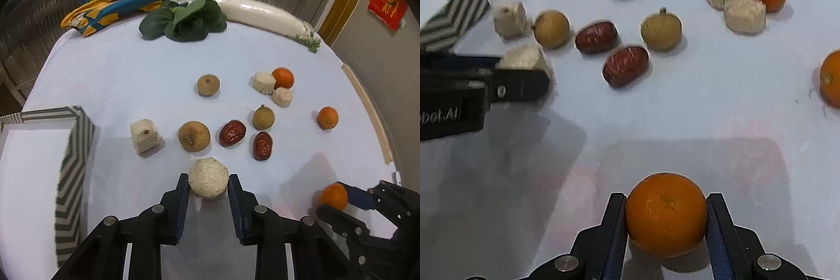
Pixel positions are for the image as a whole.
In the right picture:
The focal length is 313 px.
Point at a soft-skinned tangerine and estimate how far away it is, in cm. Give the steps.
Location: (666, 213)
Edge pixels: (660, 172), (672, 257)
Apparent span = sqrt((672 - 660)^2 + (257 - 172)^2) = 86 px
Real span: about 3.2 cm
Distance = focal length * real span / apparent span = 313 * 3.2 / 86 = 11.6 cm
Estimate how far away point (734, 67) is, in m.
0.181
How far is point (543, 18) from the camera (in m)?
0.190
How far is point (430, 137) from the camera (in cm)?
8.7
